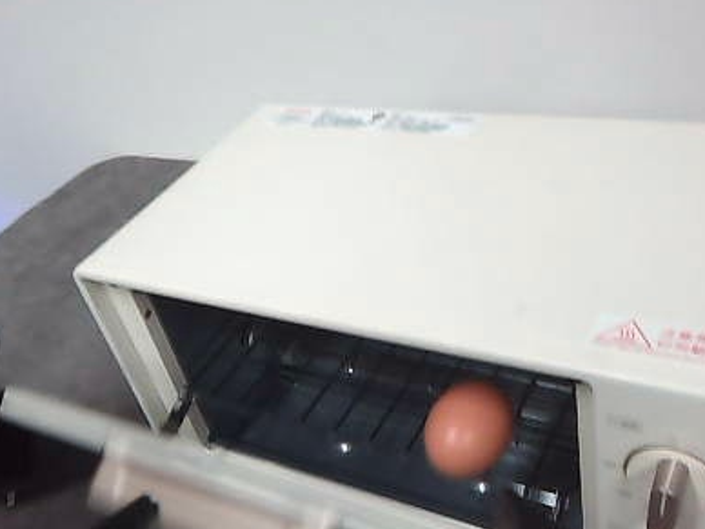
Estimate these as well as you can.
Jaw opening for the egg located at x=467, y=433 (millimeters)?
46 mm
